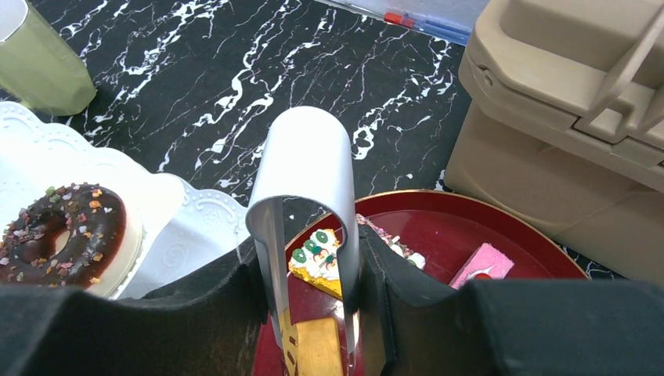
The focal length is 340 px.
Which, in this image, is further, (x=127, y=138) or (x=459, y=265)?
(x=127, y=138)

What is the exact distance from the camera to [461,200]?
0.306 metres

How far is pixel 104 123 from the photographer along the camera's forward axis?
40.2 centimetres

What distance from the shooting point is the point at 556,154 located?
0.208m

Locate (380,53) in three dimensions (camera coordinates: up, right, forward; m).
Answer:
(0.171, 0.060, 0.420)

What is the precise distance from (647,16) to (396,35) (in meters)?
0.326

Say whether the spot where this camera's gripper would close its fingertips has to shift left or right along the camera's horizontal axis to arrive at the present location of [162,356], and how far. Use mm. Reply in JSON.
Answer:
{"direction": "left", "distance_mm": 19}

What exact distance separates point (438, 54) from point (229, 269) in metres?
0.405

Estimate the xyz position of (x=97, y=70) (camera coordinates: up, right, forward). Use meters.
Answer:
(0.159, -0.308, 0.439)

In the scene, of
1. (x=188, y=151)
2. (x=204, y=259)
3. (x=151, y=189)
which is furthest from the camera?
(x=188, y=151)

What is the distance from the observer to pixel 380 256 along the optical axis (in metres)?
0.101

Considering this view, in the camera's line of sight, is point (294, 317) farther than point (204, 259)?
No

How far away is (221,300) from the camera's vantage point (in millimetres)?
72

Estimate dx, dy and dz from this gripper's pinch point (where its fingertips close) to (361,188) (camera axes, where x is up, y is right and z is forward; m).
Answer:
(0.021, 0.037, 0.196)

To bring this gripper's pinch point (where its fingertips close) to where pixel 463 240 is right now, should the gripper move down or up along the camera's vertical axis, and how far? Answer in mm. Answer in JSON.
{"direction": "down", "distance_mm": 27}

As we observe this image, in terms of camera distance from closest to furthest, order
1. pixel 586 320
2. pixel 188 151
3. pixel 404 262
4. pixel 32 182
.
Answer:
pixel 586 320 < pixel 404 262 < pixel 32 182 < pixel 188 151

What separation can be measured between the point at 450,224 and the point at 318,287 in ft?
0.445

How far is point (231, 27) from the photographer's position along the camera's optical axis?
0.456 m

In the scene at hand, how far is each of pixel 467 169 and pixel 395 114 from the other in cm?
12.6

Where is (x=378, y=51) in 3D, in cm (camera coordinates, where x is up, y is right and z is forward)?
(17.4, 5.7, 42.2)

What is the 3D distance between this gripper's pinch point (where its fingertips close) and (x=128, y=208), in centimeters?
10.6

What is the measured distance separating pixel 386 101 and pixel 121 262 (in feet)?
1.017

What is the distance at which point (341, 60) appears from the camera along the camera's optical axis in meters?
0.419

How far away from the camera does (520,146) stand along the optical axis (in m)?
0.221

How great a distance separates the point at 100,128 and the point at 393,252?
42.5cm

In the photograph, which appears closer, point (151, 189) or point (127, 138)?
point (151, 189)

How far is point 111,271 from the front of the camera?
0.533 feet
